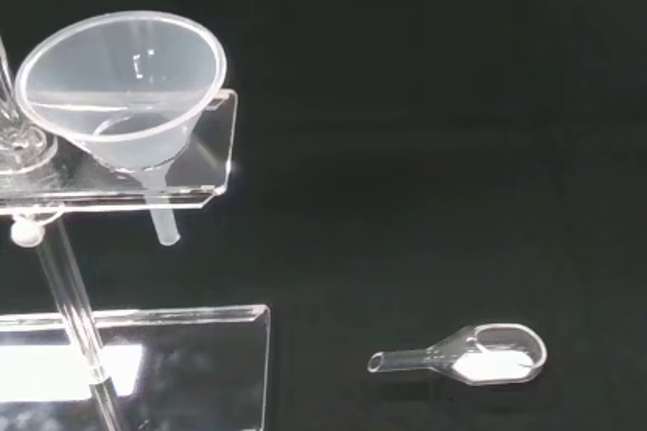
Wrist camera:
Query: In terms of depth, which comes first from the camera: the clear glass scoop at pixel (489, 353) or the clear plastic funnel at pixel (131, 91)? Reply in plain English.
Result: Of the clear glass scoop at pixel (489, 353) and the clear plastic funnel at pixel (131, 91), the lower depth value goes to the clear plastic funnel.
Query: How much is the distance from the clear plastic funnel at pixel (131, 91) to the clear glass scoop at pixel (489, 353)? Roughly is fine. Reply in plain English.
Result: The clear plastic funnel at pixel (131, 91) and the clear glass scoop at pixel (489, 353) are 10 inches apart.
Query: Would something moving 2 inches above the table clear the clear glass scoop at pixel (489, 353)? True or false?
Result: True.
